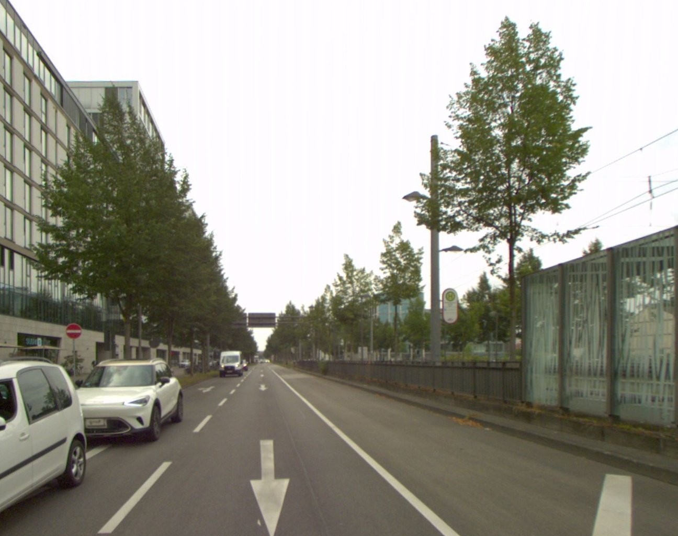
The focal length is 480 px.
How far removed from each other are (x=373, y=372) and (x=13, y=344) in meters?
27.7

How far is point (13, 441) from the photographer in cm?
390

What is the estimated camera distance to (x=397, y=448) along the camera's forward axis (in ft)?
27.3

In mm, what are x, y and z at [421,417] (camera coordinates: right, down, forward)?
(2110, 3906, 12435)

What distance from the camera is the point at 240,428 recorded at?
10.7 meters

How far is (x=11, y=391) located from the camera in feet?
14.2

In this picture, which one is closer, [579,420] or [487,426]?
[579,420]

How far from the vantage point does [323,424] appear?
442 inches

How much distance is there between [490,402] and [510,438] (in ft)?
8.04

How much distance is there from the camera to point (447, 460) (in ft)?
24.1

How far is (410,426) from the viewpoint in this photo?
10.8m

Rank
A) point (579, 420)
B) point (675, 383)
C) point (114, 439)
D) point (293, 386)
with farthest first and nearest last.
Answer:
point (293, 386), point (579, 420), point (114, 439), point (675, 383)

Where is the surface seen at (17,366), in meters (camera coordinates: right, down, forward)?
(-22.97, 6.66, 30.26)

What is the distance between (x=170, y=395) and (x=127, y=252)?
8.86 meters

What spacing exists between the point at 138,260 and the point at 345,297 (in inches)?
615

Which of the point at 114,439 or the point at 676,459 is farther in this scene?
the point at 114,439

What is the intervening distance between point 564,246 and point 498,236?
143 cm

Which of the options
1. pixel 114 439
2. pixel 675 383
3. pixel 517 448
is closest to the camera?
pixel 675 383

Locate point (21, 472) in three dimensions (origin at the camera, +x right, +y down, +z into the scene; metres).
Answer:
(-3.06, 1.92, 3.90)

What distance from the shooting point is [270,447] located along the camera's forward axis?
27.3ft

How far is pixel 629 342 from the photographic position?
25.5ft

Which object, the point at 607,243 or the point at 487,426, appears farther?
the point at 607,243

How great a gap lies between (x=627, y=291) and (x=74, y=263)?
19.6 meters
